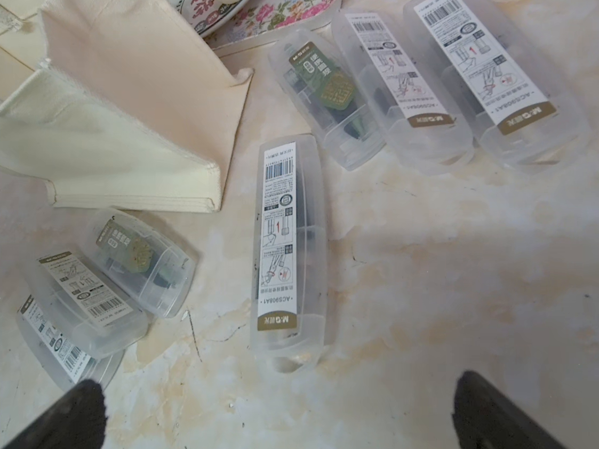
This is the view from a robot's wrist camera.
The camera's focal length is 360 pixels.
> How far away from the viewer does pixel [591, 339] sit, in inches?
6.2 inches.
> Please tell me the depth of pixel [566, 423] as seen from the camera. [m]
0.154 metres.
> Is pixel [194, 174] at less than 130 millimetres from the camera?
No.
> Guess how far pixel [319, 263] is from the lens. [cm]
20.8 centimetres.
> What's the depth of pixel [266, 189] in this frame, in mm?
235 millimetres.
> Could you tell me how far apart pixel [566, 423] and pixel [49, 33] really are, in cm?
28.8 centimetres.
